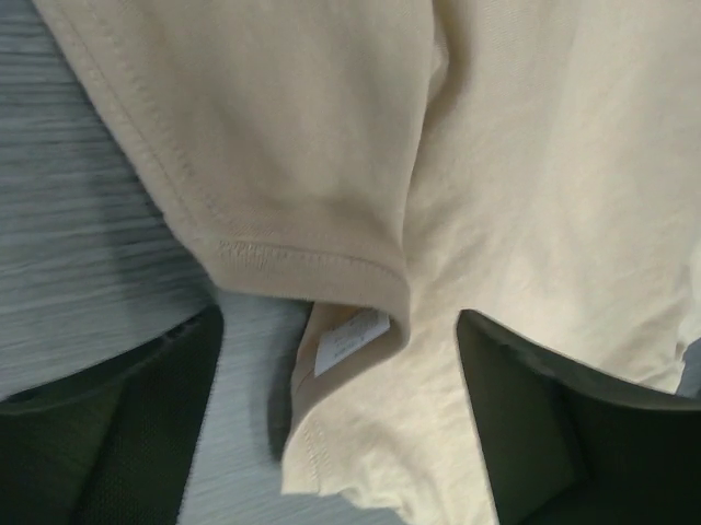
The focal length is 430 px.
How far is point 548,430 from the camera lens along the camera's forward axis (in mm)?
85

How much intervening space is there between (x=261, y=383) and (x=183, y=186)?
3.34 inches

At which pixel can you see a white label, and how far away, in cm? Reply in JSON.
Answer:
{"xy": [351, 340], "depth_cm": 15.6}

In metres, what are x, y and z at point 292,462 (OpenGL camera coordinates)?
(-0.026, -0.089, -0.192)

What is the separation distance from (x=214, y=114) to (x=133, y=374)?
75 mm

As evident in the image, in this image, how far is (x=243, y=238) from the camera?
0.453 ft

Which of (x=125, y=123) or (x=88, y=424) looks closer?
(x=88, y=424)

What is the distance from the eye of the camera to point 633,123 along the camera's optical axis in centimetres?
19.8

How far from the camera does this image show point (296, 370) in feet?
0.556

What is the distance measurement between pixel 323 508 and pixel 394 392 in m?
0.077

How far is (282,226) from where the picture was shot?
14.2 centimetres

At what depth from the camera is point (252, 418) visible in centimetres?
17.8

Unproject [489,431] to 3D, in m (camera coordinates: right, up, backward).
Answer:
(0.038, -0.046, -0.118)

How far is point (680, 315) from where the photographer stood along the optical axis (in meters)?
0.306

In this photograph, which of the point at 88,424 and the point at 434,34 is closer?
the point at 88,424

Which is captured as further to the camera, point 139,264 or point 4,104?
point 139,264

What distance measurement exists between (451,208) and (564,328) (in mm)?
127

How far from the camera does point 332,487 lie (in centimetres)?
21.1
